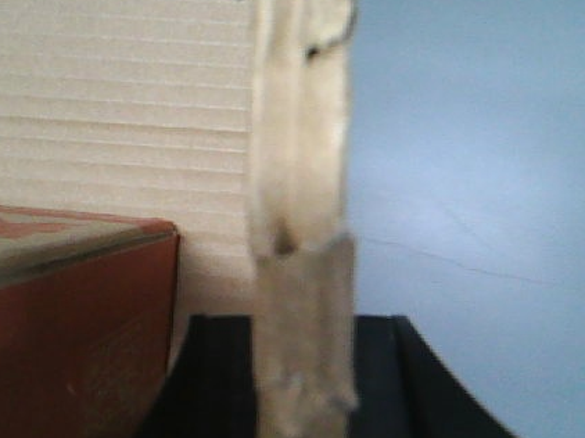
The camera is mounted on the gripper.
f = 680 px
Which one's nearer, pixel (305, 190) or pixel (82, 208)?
Pixel (305, 190), by the look of it.

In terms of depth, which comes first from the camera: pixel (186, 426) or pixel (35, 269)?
Going with pixel (186, 426).

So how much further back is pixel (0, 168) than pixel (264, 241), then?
19.0 centimetres more distance.

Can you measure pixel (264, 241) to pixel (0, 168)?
Roughly 22.0 centimetres.

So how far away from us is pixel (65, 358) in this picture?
16.1 centimetres.

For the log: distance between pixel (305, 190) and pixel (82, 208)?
It comes to 20.3 centimetres.

